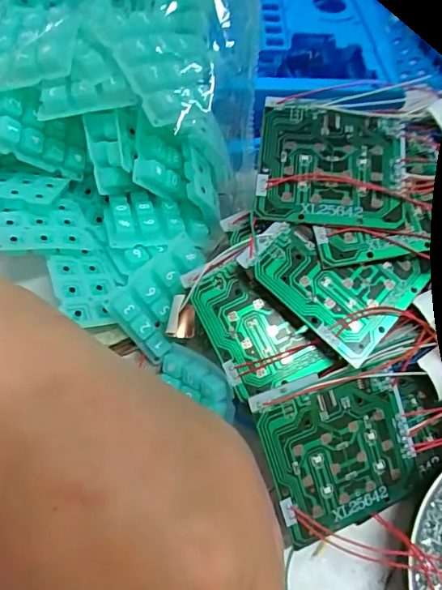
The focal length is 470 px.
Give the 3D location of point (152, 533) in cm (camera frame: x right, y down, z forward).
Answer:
(-1.6, 5.6, 11.1)

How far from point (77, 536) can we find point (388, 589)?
177mm

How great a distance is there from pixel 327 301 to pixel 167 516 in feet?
0.438

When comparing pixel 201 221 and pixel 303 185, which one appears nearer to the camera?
pixel 303 185

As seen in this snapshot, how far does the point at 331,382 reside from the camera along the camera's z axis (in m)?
0.216

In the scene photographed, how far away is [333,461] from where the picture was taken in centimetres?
21.9

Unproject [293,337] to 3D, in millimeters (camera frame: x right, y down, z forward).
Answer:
(36, 21, 234)

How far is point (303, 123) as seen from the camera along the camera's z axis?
0.818ft

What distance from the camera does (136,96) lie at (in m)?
0.236

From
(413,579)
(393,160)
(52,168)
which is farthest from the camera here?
(52,168)

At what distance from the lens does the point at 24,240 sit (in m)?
0.247

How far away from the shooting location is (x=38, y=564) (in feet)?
0.360

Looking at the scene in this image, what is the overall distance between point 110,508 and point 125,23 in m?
0.220

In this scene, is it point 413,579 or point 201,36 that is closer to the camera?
point 413,579

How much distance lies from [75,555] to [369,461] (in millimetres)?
156

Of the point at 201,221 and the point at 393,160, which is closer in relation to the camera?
the point at 393,160

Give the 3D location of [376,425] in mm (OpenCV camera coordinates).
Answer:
(74, 62, 225)

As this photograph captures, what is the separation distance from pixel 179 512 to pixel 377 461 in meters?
0.142

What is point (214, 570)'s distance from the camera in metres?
0.111

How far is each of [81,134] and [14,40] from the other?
5.5 centimetres

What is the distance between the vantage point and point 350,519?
0.222m

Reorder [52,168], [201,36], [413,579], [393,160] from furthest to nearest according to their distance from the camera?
[201,36], [52,168], [393,160], [413,579]

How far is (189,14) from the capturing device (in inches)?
12.10
